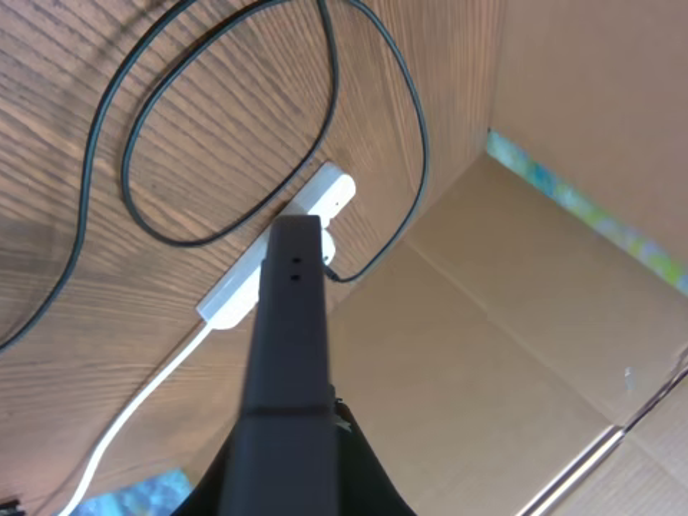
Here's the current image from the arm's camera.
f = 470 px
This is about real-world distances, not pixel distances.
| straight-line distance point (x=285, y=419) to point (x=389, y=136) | 48.4 cm |
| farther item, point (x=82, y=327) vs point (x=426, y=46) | point (x=426, y=46) |
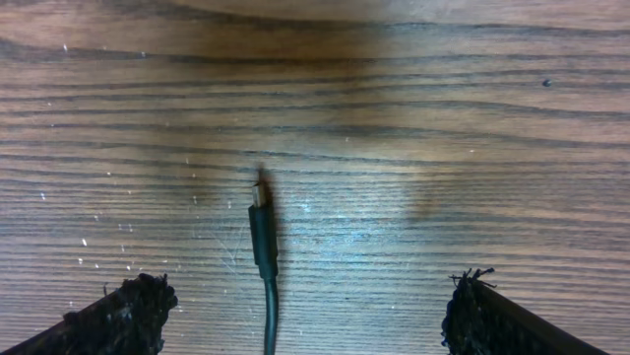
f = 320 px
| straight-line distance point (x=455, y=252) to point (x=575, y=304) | 5.9 cm |
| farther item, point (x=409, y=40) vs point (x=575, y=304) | point (x=575, y=304) |
